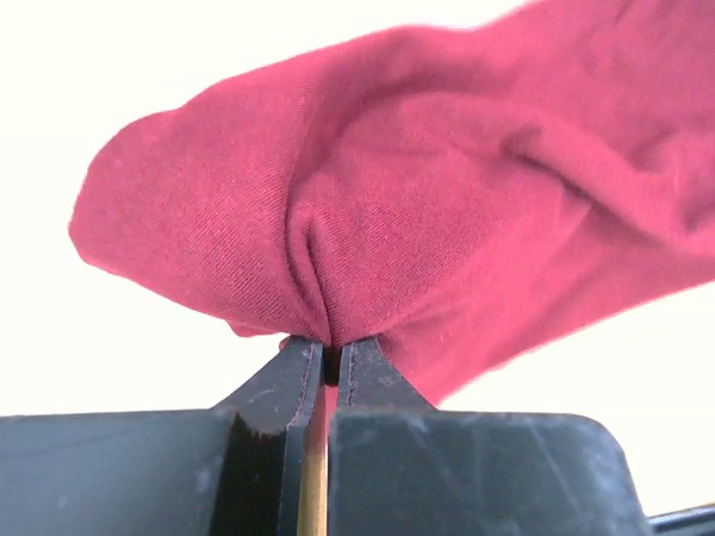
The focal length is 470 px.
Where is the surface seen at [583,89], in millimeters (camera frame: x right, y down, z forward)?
(114, -90, 234)

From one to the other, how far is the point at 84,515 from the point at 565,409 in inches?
16.47

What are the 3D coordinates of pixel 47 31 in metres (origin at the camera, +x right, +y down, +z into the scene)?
(-0.181, -0.138, 0.270)

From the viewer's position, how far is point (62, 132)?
284mm

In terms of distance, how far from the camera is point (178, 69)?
0.933ft

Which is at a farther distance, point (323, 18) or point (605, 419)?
point (605, 419)

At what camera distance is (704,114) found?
23.8cm

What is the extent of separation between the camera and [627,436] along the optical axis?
0.40 meters

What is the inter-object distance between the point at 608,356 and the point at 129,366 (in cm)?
37.2

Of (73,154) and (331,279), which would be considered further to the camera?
(73,154)

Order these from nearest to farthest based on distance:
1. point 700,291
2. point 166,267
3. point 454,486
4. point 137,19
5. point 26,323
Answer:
point 454,486, point 166,267, point 137,19, point 26,323, point 700,291

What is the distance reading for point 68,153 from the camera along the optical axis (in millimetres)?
287

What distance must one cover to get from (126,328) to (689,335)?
443 millimetres

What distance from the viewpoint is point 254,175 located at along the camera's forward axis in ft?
0.43

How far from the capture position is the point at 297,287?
0.12m

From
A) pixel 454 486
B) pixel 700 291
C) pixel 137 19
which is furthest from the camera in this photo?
pixel 700 291

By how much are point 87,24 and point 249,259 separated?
0.24 m

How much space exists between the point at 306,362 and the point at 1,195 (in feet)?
0.95

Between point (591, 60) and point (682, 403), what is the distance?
325 mm

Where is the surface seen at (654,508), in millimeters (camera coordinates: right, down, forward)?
(277, 224, 429)

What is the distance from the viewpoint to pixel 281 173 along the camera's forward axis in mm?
135

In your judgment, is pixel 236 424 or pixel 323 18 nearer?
pixel 236 424

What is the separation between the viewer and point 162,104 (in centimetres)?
28.8
